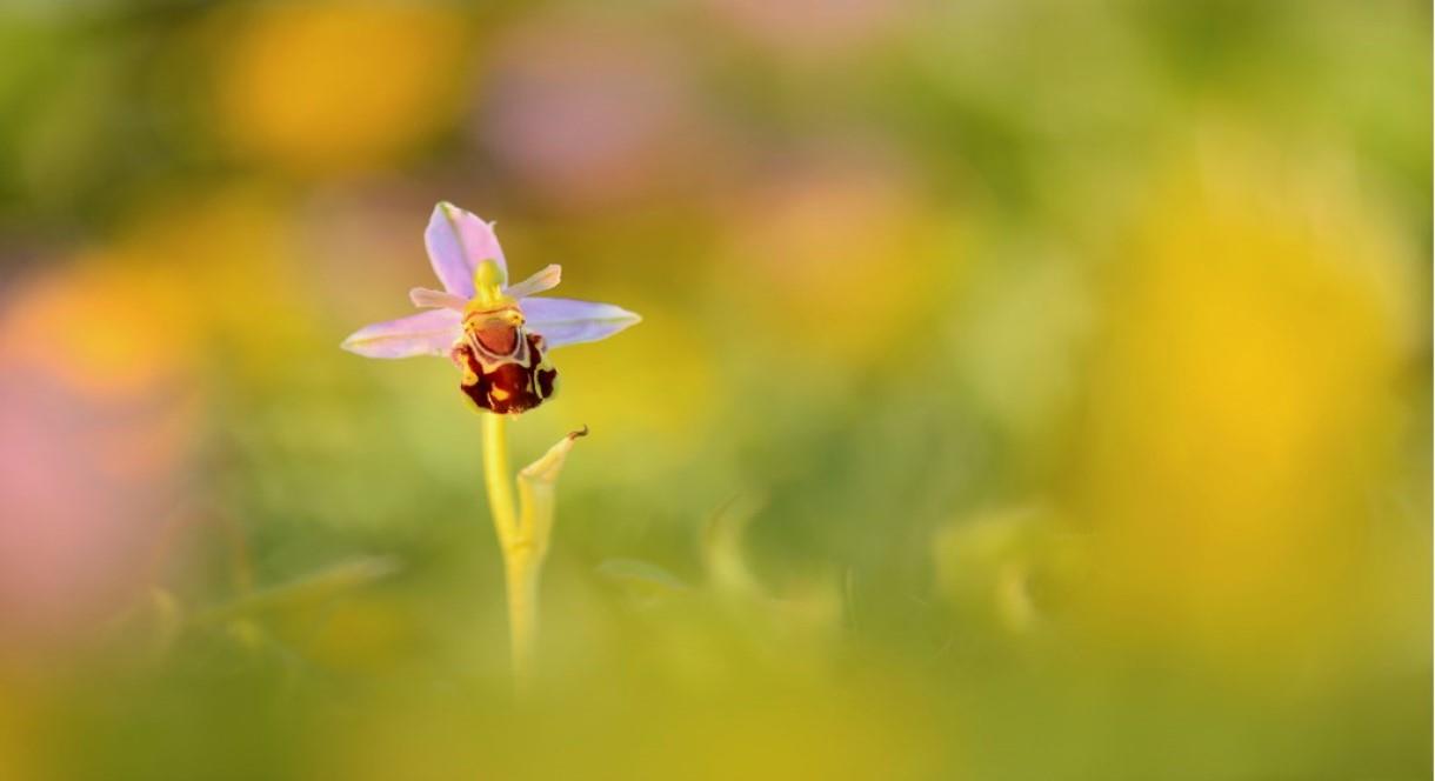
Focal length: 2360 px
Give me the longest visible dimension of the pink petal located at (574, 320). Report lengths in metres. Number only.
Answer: 0.013
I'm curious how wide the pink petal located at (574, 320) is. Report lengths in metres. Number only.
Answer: 0.005
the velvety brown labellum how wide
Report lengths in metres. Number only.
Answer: 0.010
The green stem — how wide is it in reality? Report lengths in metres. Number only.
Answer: 0.003
